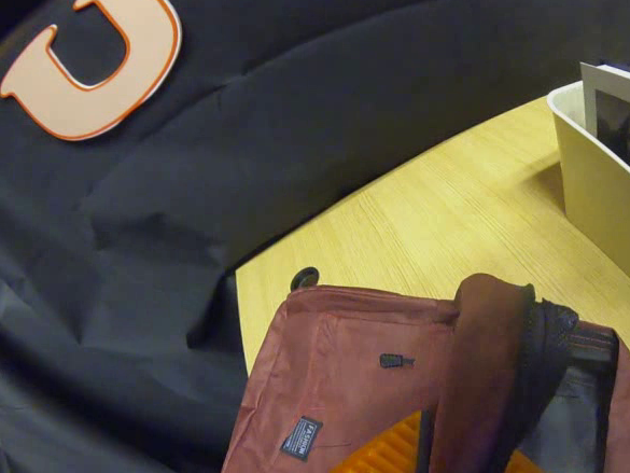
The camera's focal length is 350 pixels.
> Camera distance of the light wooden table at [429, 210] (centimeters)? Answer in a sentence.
The range from the camera to the light wooden table at [429, 210] is 52.8 centimeters.
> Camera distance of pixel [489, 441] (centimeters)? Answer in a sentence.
The range from the camera to pixel [489, 441] is 7.8 centimeters.
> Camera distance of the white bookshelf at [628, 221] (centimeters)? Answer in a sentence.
The range from the camera to the white bookshelf at [628, 221] is 23.4 centimeters.
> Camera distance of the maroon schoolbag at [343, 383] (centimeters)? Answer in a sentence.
The range from the camera to the maroon schoolbag at [343, 383] is 31.9 centimeters.
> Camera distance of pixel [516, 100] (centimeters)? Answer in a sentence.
The range from the camera to pixel [516, 100] is 54.2 centimeters.
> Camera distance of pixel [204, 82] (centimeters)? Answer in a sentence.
The range from the camera to pixel [204, 82] is 42.8 centimeters.
